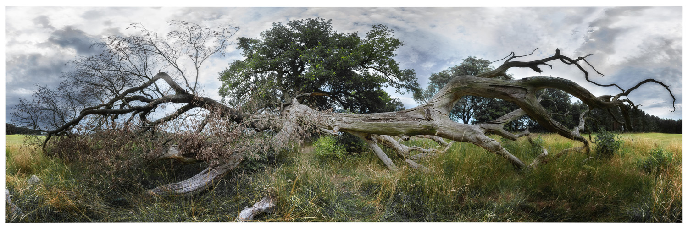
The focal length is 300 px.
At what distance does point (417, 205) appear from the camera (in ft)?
13.1

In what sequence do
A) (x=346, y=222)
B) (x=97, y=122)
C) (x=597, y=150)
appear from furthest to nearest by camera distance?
(x=597, y=150)
(x=97, y=122)
(x=346, y=222)

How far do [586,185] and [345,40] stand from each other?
17.2 feet

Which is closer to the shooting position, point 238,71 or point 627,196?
point 627,196

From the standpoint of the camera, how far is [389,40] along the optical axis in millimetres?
6879

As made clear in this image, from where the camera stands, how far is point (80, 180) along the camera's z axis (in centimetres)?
418

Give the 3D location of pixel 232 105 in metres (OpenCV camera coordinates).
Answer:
(-2.46, -0.20, 6.63)

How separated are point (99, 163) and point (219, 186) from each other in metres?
1.64

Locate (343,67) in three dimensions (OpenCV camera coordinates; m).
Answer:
(-0.01, -1.08, 6.87)

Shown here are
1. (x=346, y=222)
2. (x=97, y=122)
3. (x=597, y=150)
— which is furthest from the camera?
(x=597, y=150)

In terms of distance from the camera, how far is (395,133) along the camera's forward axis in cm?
432

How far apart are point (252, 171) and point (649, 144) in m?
7.85

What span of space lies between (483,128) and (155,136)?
16.7 ft

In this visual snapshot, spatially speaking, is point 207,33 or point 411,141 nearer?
point 207,33

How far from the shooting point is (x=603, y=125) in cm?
691

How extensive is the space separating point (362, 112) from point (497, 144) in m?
4.23

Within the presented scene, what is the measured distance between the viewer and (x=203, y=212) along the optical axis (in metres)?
3.96

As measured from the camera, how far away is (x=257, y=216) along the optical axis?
146 inches

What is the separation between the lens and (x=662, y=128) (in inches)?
217

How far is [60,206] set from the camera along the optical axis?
12.7 ft

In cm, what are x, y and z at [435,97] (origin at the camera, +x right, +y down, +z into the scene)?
(135, -25, 444)

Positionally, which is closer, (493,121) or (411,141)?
(493,121)

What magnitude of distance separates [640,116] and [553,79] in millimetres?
2216
